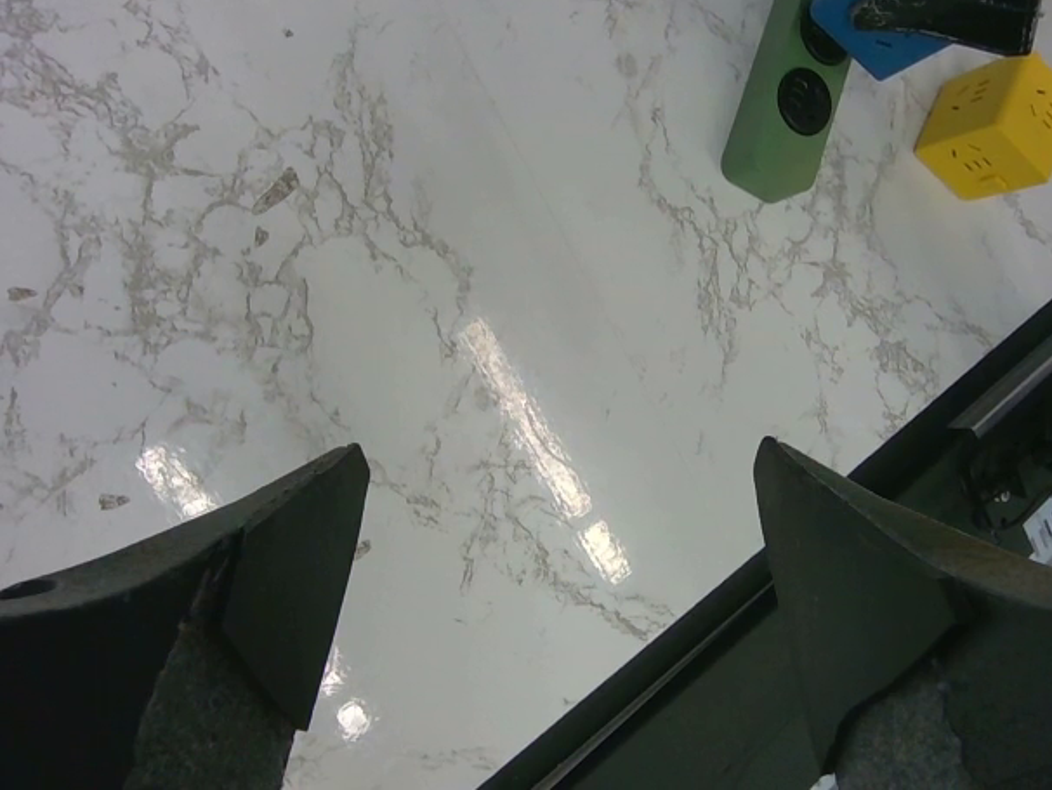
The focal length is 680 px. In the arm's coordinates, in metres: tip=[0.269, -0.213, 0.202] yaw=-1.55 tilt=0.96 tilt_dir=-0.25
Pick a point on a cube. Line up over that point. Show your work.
Cube: at (993, 138)
Spot straight below the gripper: (420, 425)
Gap right in the image ≈ 0.331 m
Gap up in the image ≈ 0.167 m
Image right, in the arm's axes = (cos(yaw), sin(yaw)) = (cos(-1.55), sin(-1.55)) = (0.021, -1.000)
Image up, in the arm's axes = (-sin(yaw), cos(yaw)) = (1.000, 0.021)
Move = gap right × image right + gap up × image up = 0.331 × (0.021, -1.000) + 0.167 × (1.000, 0.021) = (0.174, -0.327) m
New position = tip + move = (0.269, -0.213) + (0.174, -0.327) = (0.443, -0.540) m
Distance to move = √(0.174² + (-0.327)²) = 0.370 m
Lined up already (within 0.02 m)? 0.370 ≥ 0.02, so no
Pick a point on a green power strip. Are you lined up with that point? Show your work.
Green power strip: at (795, 79)
Spot straight below the gripper: (420, 425)
Gap right in the image ≈ 0.198 m
Gap up in the image ≈ 0.188 m
Image right, in the arm's axes = (cos(yaw), sin(yaw)) = (cos(-1.55), sin(-1.55)) = (0.021, -1.000)
Image up, in the arm's axes = (-sin(yaw), cos(yaw)) = (1.000, 0.021)
Move = gap right × image right + gap up × image up = 0.198 × (0.021, -1.000) + 0.188 × (1.000, 0.021) = (0.192, -0.194) m
New position = tip + move = (0.269, -0.213) + (0.192, -0.194) = (0.461, -0.407) m
Distance to move = √(0.192² + (-0.194)²) = 0.273 m
Lined up (within 0.02 m)? 0.273 ≥ 0.02, so no
